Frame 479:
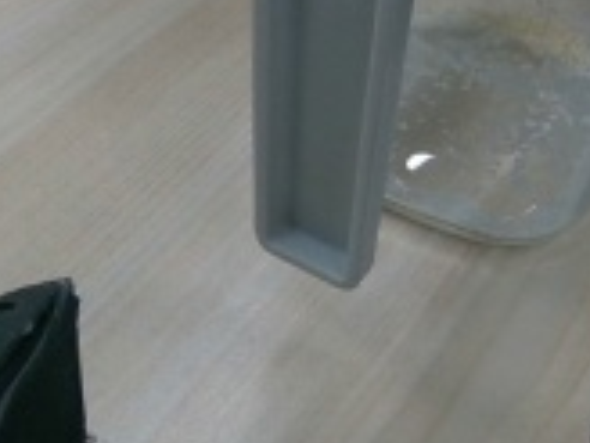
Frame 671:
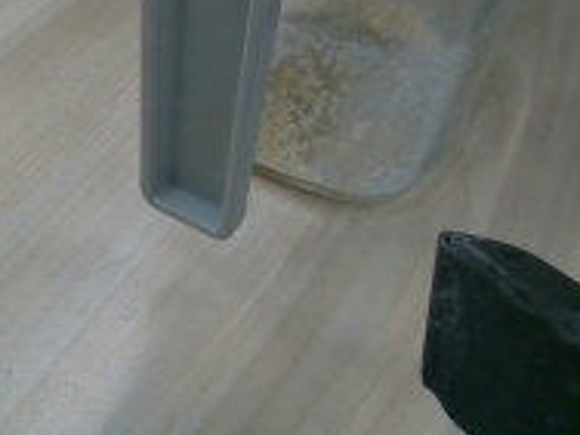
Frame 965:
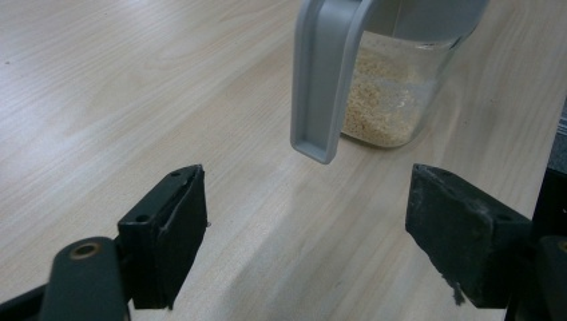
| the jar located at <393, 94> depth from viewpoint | 5 inches |
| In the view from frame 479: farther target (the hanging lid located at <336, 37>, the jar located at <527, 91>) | The jar |
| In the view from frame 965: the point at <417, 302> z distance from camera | 5 inches |
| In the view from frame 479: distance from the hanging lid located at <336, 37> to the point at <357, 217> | 1 inch |
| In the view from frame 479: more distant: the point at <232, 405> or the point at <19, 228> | The point at <19, 228> |
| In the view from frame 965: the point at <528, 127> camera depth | 7 inches |
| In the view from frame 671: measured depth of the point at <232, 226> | 5 inches |
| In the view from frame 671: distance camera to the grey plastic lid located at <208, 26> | 4 inches |
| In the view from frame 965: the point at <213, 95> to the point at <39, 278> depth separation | 3 inches |
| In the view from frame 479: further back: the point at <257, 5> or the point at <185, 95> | The point at <185, 95> |
